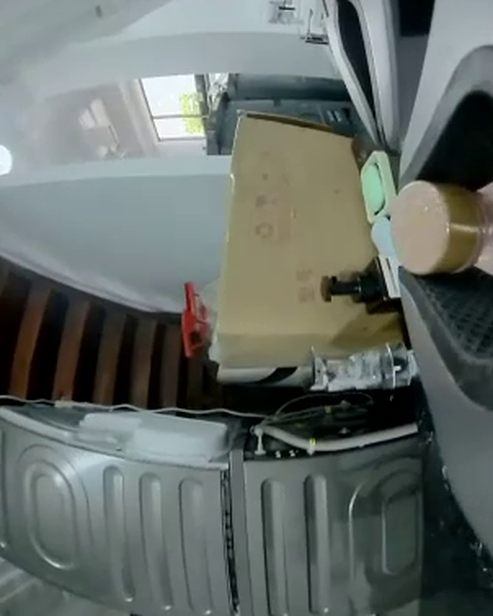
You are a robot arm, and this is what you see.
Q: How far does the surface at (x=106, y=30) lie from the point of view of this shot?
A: 1280 millimeters
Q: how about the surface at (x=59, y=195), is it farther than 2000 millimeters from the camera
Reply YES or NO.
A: NO
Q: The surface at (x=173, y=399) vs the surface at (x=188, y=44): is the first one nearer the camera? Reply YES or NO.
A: NO
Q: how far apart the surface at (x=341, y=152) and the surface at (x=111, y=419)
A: 996 millimeters
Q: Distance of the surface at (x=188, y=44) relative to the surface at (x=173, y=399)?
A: 2365 millimeters
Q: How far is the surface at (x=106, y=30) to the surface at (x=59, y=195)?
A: 2213 millimeters
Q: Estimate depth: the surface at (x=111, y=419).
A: 753 millimeters
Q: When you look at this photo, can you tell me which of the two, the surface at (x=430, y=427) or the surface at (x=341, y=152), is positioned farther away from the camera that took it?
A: The surface at (x=341, y=152)
